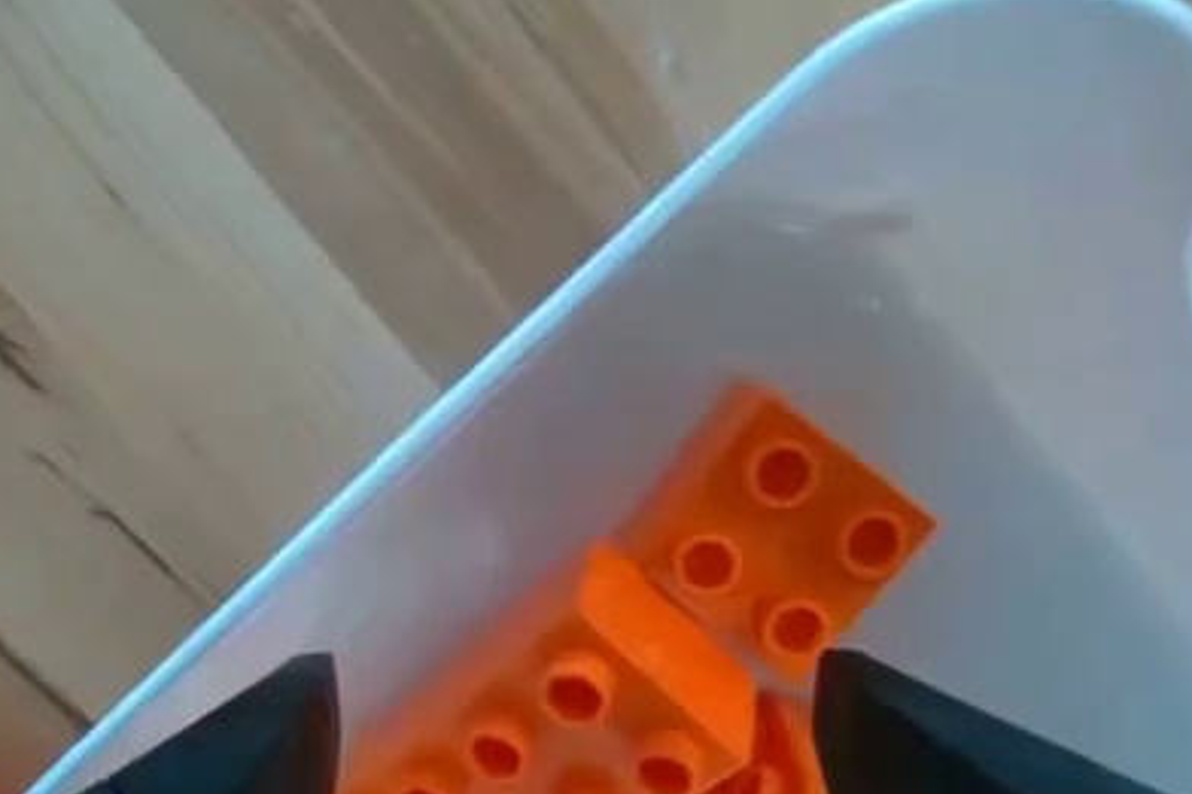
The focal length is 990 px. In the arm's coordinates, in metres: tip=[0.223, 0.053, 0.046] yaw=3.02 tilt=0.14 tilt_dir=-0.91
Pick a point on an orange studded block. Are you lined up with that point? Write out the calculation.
Orange studded block: at (773, 533)
Spot straight below the gripper: (588, 642)
Error right in the image ≈ 0.025 m
Error up in the image ≈ 0.011 m
Image right, in the arm's axes = (cos(yaw), sin(yaw)) = (cos(3.02), sin(3.02)) = (-0.993, 0.121)
Image up, in the arm's axes = (-sin(yaw), cos(yaw)) = (-0.121, -0.993)
Move = error right · image right + error up · image up = 0.025 · (-0.993, 0.121) + 0.011 · (-0.121, -0.993) = (-0.026, -0.008) m
Target = tip + move = (0.223, 0.053) + (-0.026, -0.008) = (0.197, 0.045) m
Length of the move = √((-0.026)² + (-0.008)²) = 0.027 m
Lined up (within 0.02 m)? 0.027 ≥ 0.02, so no
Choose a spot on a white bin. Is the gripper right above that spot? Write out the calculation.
White bin: at (916, 254)
Spot straight below the gripper: (588, 642)
Error right in the image ≈ 0.049 m
Error up in the image ≈ 0.048 m
Image right, in the arm's axes = (cos(yaw), sin(yaw)) = (cos(3.02), sin(3.02)) = (-0.993, 0.121)
Image up, in the arm's axes = (-sin(yaw), cos(yaw)) = (-0.121, -0.993)
Move = error right · image right + error up · image up = 0.049 · (-0.993, 0.121) + 0.048 · (-0.121, -0.993) = (-0.054, -0.042) m
Target = tip + move = (0.223, 0.053) + (-0.054, -0.042) = (0.169, 0.011) m
Length of the move = √((-0.054)² + (-0.042)²) = 0.068 m
Lined up (within 0.02 m)? 0.068 ≥ 0.02, so no
